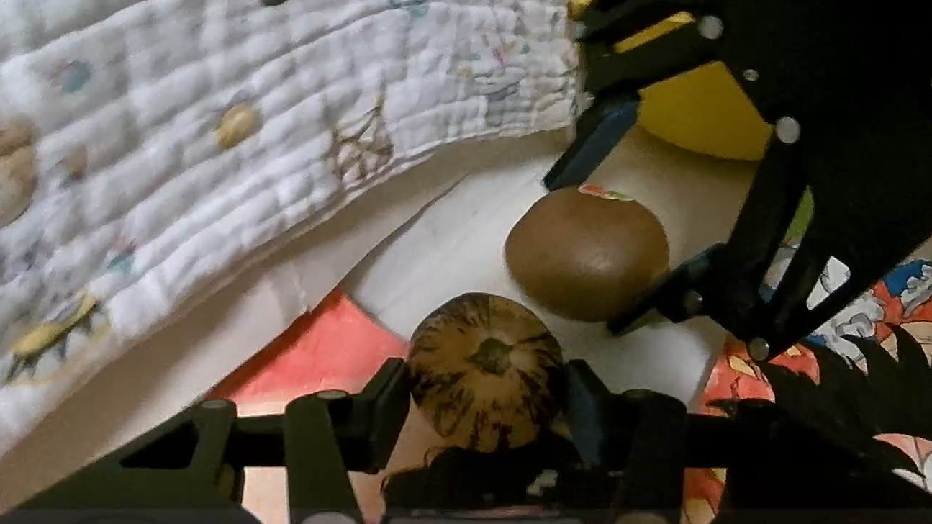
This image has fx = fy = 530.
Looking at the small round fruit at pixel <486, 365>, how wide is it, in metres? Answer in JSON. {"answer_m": 0.045}
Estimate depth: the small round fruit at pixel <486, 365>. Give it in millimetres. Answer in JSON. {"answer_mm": 154}
